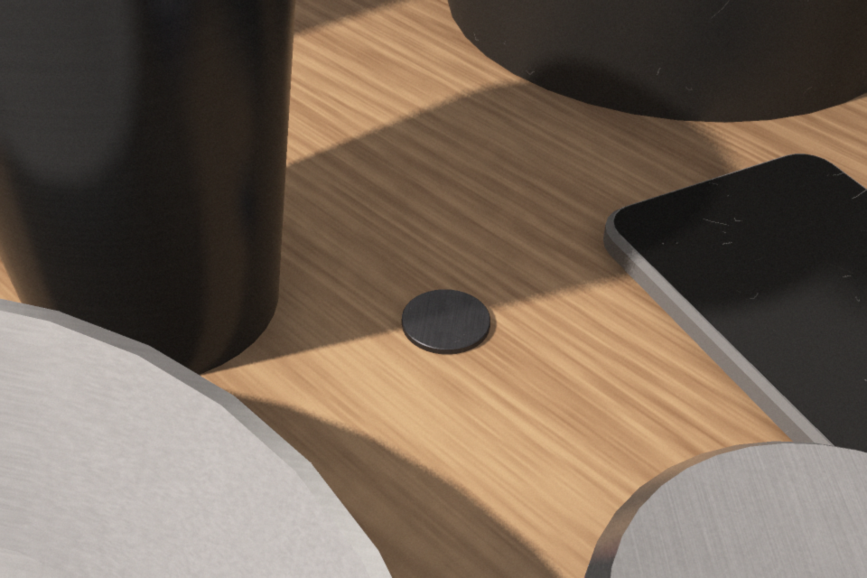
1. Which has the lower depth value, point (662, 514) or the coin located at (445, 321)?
Point (662, 514)
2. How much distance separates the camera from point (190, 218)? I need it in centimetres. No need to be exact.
23 centimetres
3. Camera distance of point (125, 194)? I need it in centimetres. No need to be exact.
22 centimetres
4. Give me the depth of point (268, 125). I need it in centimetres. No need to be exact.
23 centimetres
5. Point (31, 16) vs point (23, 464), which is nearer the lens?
Point (31, 16)
